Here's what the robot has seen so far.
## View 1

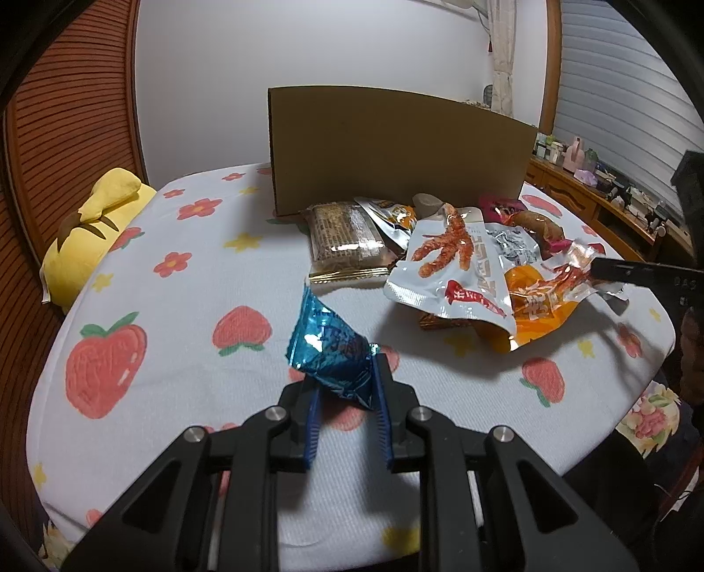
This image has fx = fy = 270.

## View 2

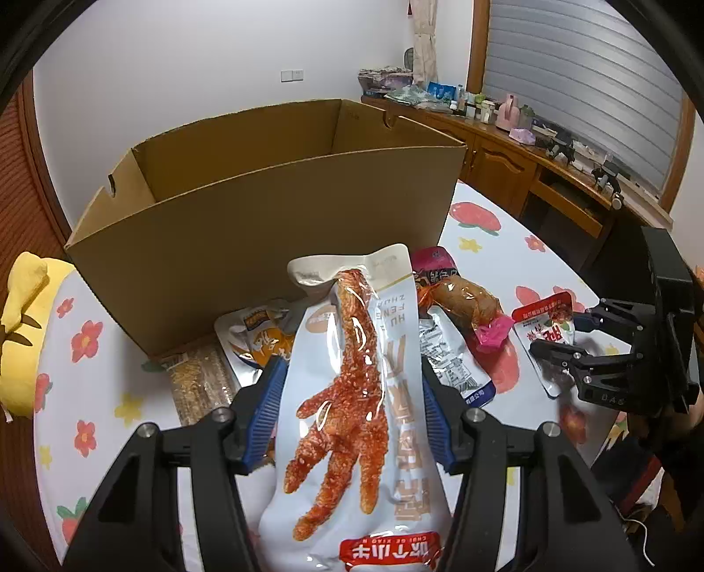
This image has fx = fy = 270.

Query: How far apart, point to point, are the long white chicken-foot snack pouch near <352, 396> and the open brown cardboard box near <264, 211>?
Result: 11.5 cm
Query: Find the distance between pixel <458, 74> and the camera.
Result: 135.3 cm
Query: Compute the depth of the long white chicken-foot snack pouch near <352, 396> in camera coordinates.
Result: 10.5 cm
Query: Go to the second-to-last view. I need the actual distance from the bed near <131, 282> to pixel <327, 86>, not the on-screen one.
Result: 22.1 cm
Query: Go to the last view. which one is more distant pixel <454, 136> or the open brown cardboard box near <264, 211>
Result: Pixel <454, 136>
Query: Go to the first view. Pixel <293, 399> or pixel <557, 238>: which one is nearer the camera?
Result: Pixel <293, 399>
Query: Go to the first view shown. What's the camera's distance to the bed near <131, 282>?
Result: 17.0 cm
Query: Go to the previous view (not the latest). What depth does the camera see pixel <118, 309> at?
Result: 14.7 cm
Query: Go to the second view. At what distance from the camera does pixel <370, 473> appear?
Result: 8.6 cm
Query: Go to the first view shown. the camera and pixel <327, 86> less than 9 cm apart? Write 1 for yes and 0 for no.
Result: 0
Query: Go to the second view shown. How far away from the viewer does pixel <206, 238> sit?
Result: 14.3 cm
